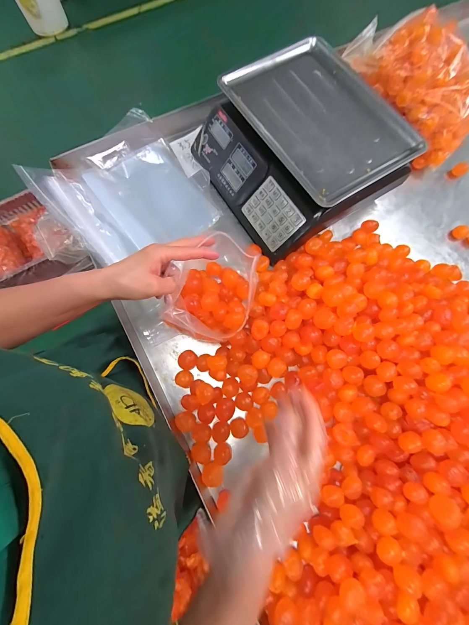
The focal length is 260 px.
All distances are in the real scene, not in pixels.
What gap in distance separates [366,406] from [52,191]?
0.676m

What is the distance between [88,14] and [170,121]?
215.5cm

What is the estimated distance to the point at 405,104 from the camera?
1.761 feet

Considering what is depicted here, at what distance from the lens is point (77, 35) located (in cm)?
177.5

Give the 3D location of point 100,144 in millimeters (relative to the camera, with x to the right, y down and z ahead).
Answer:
(-278, -350, 533)

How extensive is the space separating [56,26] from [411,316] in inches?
108.37

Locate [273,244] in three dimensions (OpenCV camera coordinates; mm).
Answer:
(76, -133, 499)

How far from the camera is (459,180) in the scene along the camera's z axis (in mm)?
584

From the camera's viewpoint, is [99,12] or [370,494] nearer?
[370,494]

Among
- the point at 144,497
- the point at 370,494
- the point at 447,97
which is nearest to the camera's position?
the point at 144,497

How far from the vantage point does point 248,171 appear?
0.498m

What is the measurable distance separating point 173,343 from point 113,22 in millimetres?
2657

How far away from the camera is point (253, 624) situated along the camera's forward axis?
0.235 metres

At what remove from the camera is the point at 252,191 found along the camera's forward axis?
0.509 m

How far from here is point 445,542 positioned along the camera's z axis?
1.205 feet

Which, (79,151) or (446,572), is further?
(79,151)

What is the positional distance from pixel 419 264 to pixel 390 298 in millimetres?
140

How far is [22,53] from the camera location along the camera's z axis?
1775 mm

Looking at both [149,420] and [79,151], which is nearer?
[149,420]

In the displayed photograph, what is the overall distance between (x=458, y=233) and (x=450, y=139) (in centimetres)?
19.7

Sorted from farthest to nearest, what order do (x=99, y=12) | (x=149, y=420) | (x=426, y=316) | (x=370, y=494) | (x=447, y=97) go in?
(x=99, y=12) > (x=447, y=97) > (x=426, y=316) > (x=370, y=494) > (x=149, y=420)

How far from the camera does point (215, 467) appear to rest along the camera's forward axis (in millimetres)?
414

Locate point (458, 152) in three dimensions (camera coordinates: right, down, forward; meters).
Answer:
(0.507, -0.361, 0.581)
